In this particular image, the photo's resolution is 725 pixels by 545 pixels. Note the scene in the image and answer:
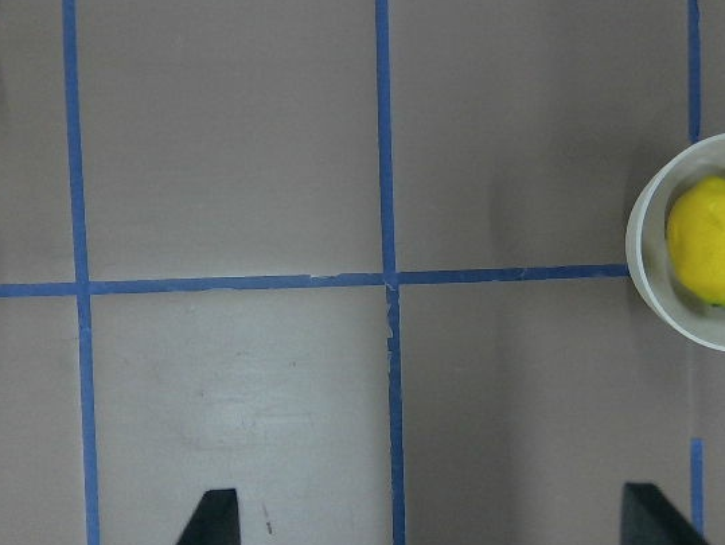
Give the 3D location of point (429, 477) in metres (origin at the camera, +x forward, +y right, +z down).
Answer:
(0.508, 0.054, 0.165)

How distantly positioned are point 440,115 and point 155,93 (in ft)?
0.718

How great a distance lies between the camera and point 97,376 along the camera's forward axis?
50.7cm

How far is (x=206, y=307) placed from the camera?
1.639 feet

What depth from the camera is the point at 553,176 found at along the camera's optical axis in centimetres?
48.6

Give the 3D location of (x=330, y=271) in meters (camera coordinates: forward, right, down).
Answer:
(0.496, -0.025, -0.001)

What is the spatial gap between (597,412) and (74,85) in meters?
0.483

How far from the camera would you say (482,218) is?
49.0 centimetres

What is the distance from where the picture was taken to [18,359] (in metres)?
0.507

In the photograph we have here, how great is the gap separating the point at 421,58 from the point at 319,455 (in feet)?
1.056

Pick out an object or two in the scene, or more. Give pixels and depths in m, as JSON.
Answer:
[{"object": "lemon", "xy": [717, 238], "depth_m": 0.448}]

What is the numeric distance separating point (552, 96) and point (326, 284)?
228 mm

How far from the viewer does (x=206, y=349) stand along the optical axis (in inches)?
19.78

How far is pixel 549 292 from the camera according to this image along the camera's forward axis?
19.43 inches

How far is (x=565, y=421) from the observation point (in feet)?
1.646
